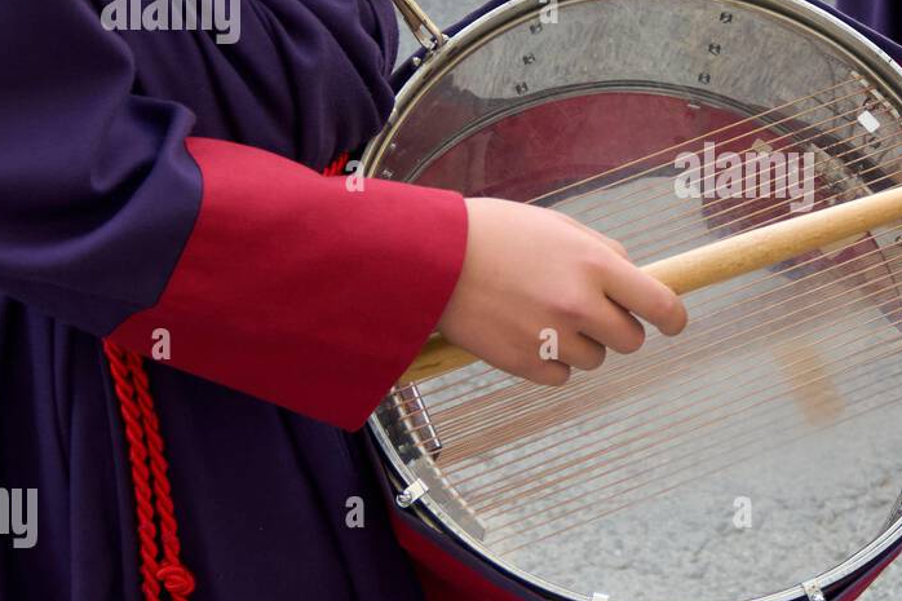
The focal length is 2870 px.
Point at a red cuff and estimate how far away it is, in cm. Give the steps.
Location: (305, 281)
Edge pixels: (113, 335), (463, 261)
Apparent span = √((463 − 113)² + (335 − 261)²) = 358 px
Actual span ≈ 16.8 cm
Depth = focal length × actual span / apparent span = 2870 × 16.8 / 358 = 134.7 cm
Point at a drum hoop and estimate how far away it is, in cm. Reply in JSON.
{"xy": [896, 91], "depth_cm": 159.0}
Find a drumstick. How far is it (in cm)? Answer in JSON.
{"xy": [809, 233], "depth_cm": 141.2}
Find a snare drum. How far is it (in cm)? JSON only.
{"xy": [759, 374], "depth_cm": 161.1}
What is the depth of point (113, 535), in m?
1.422
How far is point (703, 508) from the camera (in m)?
1.589
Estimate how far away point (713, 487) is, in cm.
159.9
